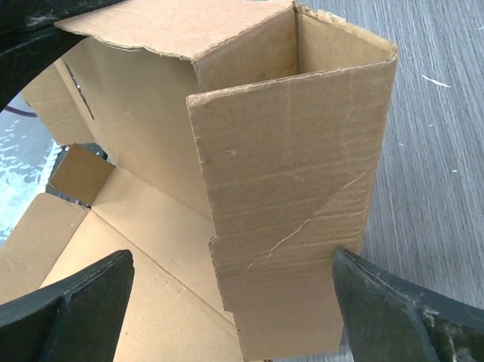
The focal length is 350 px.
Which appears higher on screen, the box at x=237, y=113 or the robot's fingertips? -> the box at x=237, y=113
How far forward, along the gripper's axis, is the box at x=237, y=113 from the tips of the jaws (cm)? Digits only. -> 0.6
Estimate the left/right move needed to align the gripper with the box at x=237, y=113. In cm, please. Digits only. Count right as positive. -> +0.3
